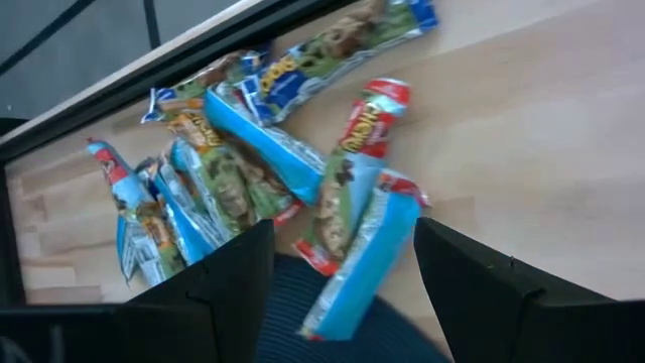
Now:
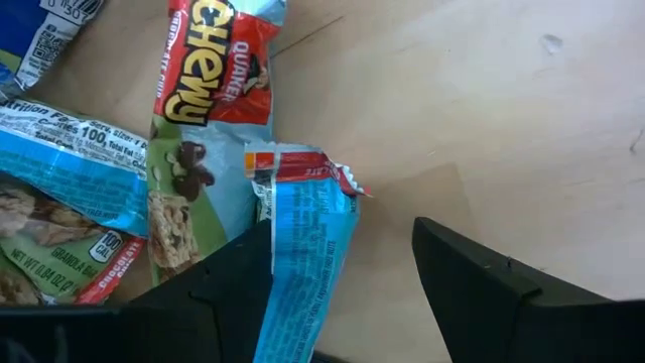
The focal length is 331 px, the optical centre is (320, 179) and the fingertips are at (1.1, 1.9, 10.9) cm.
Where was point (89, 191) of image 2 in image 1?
[292, 172]
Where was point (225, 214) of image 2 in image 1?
[355, 195]
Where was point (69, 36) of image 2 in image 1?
[301, 103]
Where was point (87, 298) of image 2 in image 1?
[274, 222]
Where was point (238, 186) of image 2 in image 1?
[363, 184]
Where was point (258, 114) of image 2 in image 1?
[380, 153]
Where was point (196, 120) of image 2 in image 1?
[353, 150]
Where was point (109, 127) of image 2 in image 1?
[308, 146]
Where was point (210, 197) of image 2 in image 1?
[350, 186]
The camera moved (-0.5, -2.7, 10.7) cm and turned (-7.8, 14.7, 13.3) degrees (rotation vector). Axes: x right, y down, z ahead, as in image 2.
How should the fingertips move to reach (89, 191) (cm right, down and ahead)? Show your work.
In image 1: (292, 172)
Lens distortion: small
Without the rotation = (292, 172) rotated by (7.8, -14.7, -13.3) degrees = (196, 142)
Disparity in x = 196 - 89 = 107 px
Pixels from centre = 196 - 320 = -124 px
Depth = (focal length × move right - pixels from centre × move ahead) / disparity = (331 × (-0.5) - (-124) × 10.7) / 107 = (-165.5 - (-1326.8)) / 107 = 1161.3 / 107 = 10.9 cm
Right of the camera ≈ -7.8 cm
Down from the camera ≈ 0.4 cm
Offset = (right, down, depth) - fingertips = (-7.8, 0.4, 10.9) - (1.1, 1.9, 10.9) = (-8.9, -1.5, 0.0) cm
Between the fingers? no
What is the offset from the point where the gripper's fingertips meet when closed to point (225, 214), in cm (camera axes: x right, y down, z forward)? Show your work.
In image 1: (355, 195)
Lens distortion: small
Without the rotation = (355, 195) rotated by (7.8, -14.7, -13.3) degrees = (268, 151)
Disparity in y = 151 - 214 = -63 px
Pixels from centre = 151 - 179 = -28 px
Depth = (focal length × move down - pixels from centre × move ahead) / disparity = (331 × (-2.7) - (-28) × 10.7) / (-63) = (-893.7 - (-299.6)) / (-63) = -594.1 / (-63) = 9.4 cm
Right of the camera = (x - centre x) × depth / focal length = (225 - 320) × 9.4 / 331 = -2.7 cm
Down from the camera = (y - centre y) × depth / focal length = (214 - 179) × 9.4 / 331 = 1.0 cm
Offset = (right, down, depth) - fingertips = (-2.7, 1.0, 9.4) - (1.1, 1.9, 10.9) = (-3.8, -0.9, -1.5) cm
Between the fingers? maybe
